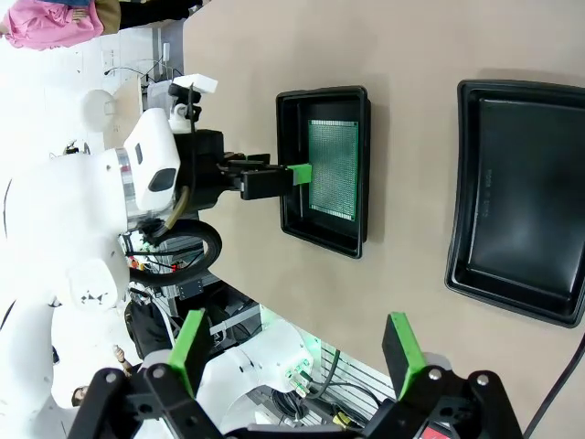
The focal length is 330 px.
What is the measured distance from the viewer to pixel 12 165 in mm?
2022

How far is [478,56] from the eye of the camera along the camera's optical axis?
230mm

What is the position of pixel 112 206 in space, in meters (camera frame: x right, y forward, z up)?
(-0.163, 0.268, 0.021)

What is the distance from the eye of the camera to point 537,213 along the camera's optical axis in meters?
0.23

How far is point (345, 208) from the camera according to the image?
1.327 ft

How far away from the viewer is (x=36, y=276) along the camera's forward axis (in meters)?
0.25

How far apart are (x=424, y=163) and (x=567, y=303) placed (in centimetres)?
19.7

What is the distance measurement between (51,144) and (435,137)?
10.177 feet

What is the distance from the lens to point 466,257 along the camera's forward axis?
28.7 cm

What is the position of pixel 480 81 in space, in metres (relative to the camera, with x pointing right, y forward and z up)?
(0.153, 0.215, 0.119)

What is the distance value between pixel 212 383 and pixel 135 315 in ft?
4.22

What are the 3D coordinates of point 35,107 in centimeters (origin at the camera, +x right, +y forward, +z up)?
(-225.9, 209.4, 106.9)

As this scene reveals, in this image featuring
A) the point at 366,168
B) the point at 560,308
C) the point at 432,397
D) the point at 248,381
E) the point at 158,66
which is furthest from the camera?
the point at 158,66

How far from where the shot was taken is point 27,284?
0.25 metres

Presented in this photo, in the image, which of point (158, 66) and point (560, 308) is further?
point (158, 66)

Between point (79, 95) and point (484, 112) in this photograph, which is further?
point (79, 95)

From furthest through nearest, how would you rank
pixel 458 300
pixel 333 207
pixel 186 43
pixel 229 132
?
pixel 186 43 → pixel 229 132 → pixel 333 207 → pixel 458 300

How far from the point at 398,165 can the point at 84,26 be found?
2224mm

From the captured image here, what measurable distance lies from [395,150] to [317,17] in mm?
197

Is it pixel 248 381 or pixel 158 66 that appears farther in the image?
pixel 158 66

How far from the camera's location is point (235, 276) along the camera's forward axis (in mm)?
681

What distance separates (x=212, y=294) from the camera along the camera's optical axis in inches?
104.96

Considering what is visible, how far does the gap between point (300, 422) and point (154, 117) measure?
1017 millimetres
